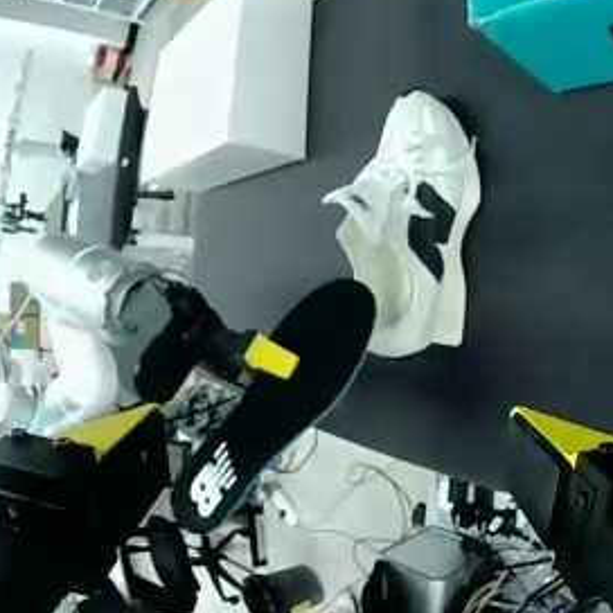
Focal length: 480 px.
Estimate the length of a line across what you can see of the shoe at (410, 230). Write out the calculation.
True size ≈ 25.7 cm
Edge pixels: (387, 116), (435, 346)
Size in pixels = √((435 - 387)² + (346 - 116)²) = 235 px
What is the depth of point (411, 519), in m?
1.413
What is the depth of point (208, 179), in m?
0.858
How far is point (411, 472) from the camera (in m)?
1.446
